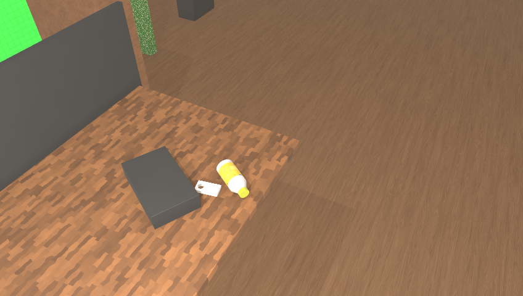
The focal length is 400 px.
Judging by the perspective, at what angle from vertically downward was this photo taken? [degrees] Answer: 47
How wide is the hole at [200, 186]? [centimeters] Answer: 1.9
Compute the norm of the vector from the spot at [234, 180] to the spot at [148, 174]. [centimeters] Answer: 25.1
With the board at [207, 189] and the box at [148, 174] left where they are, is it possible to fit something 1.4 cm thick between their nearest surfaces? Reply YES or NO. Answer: NO.
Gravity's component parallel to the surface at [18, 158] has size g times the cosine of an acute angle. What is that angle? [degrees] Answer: 0
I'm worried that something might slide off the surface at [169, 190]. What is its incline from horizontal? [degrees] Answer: 0
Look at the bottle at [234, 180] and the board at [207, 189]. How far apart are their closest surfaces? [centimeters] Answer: 1.4
